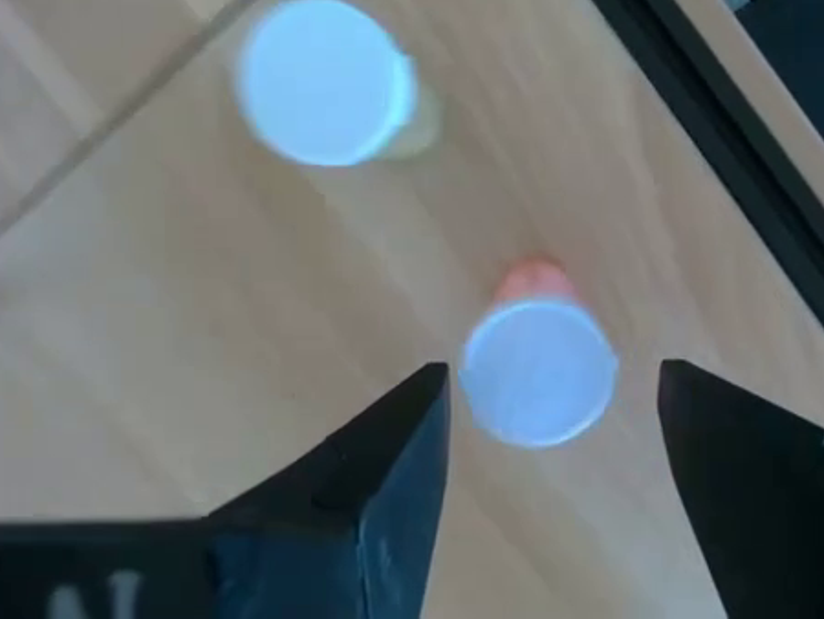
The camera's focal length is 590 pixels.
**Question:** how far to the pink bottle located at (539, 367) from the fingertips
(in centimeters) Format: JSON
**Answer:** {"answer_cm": 1}

